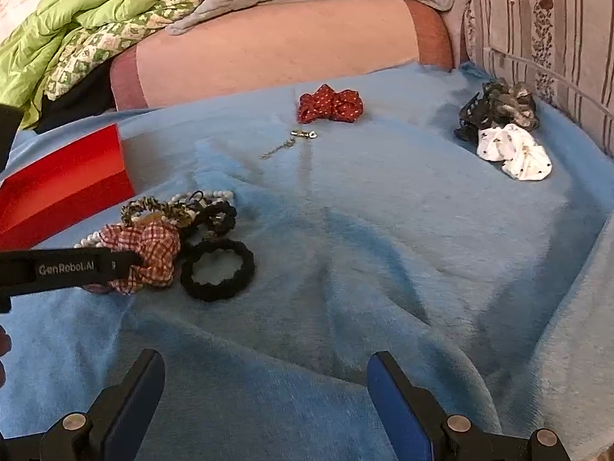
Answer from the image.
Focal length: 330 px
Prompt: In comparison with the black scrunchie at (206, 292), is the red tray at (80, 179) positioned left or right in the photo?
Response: Left.

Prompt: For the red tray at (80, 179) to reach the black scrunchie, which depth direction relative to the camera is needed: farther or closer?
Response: Closer.

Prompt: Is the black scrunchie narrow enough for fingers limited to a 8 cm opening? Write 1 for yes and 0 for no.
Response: 1

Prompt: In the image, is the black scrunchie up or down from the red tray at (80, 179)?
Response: Down.

